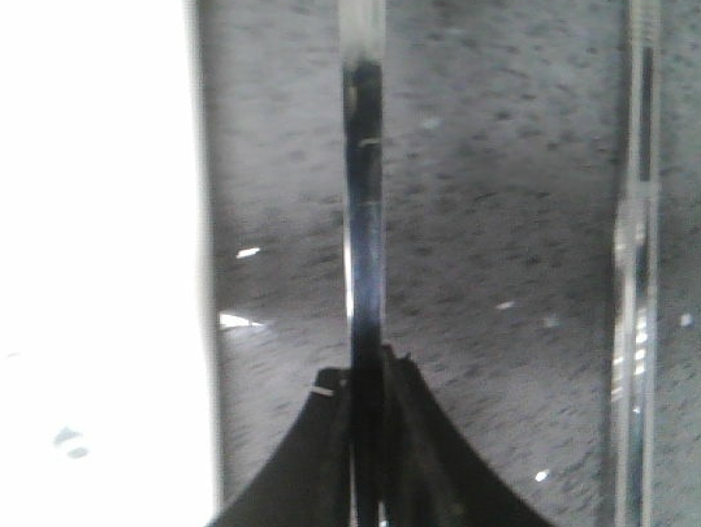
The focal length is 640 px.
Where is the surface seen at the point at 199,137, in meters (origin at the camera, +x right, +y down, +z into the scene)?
(-0.040, -0.033, 0.168)

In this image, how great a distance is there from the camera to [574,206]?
0.176m

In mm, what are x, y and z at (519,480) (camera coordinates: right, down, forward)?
(50, 64, 192)

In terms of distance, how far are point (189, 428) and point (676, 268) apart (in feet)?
0.471

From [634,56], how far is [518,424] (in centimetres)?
10.7

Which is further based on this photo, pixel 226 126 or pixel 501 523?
pixel 226 126

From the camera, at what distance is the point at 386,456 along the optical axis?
0.333 feet

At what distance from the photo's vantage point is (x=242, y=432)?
18.5 centimetres

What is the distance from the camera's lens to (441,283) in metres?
0.179

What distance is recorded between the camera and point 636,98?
6.70 inches

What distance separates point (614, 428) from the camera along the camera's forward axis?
18.9 cm

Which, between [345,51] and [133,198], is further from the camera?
[133,198]

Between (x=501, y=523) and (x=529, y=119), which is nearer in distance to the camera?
(x=501, y=523)

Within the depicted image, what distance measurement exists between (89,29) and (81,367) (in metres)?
0.089

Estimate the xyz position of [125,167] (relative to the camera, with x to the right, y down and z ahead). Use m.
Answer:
(-0.058, -0.025, 0.167)

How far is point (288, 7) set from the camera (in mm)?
162

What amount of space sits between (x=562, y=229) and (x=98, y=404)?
13.7 cm

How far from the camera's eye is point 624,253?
0.587 feet

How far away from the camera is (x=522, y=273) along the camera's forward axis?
0.179 meters

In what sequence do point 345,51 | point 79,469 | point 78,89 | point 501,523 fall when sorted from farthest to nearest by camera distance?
point 79,469
point 78,89
point 345,51
point 501,523

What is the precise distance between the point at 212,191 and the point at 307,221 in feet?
0.087

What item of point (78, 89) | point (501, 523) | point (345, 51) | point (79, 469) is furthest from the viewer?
point (79, 469)

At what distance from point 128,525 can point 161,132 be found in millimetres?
111
